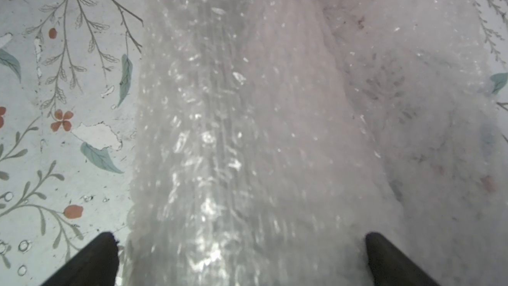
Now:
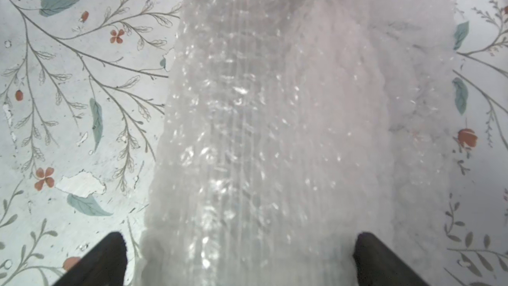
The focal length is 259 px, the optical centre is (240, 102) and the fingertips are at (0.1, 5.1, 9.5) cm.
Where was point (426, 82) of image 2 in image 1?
[458, 121]
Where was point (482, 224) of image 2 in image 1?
[488, 273]
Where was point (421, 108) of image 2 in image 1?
[447, 145]
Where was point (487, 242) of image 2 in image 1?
out of view
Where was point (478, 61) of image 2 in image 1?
out of view
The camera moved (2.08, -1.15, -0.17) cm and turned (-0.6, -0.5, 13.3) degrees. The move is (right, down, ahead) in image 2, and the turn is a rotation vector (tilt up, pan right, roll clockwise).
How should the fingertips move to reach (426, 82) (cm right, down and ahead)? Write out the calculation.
Same point in image 1: (458, 121)
Lens distortion: small
With the camera's turn undone = (458, 121) rotated by (0.6, 0.5, -13.3) degrees = (460, 67)
Parallax in x = 460 − 426 = 34 px
Pixels from centre = 460 − 240 = 220 px
Depth = (focal length × move right − pixels from centre × move ahead) ÷ parallax = (259 × 2.08 − 220 × (-0.17)) ÷ 34 = (538.72 − (-37.4)) ÷ 34 = 576.12 ÷ 34 = 16.9 cm
Right of the camera = (x − centre x) × depth ÷ focal length = (426 − 240) × 16.9 ÷ 259 = 12.1 cm
Down from the camera = (y − centre y) × depth ÷ focal length = (82 − 102) × 16.9 ÷ 259 = -1.3 cm
Offset = (right, down, depth) − fingertips = (12.1, -1.3, 16.9) − (0.1, 5.1, 9.5) = (12.0, -6.4, 7.4) cm
If I closed now, would that point be between the fingertips? no
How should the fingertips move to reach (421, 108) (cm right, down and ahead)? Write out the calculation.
Same point in image 1: (447, 145)
Lens distortion: small
With the camera's turn undone = (447, 145) rotated by (0.6, 0.5, -13.3) degrees = (455, 93)
Parallax in x = 455 − 421 = 34 px
Pixels from centre = 455 − 240 = 215 px
Depth = (focal length × move right − pixels from centre × move ahead) ÷ parallax = (259 × 2.08 − 215 × (-0.17)) ÷ 34 = (538.72 − (-36.55)) ÷ 34 = 575.27 ÷ 34 = 16.9 cm
Right of the camera = (x − centre x) × depth ÷ focal length = (421 − 240) × 16.9 ÷ 259 = 11.8 cm
Down from the camera = (y − centre y) × depth ÷ focal length = (108 − 102) × 16.9 ÷ 259 = 0.4 cm
Offset = (right, down, depth) − fingertips = (11.8, 0.4, 16.9) − (0.1, 5.1, 9.5) = (11.7, -4.7, 7.4) cm
If I closed now, would that point be between the fingertips? no
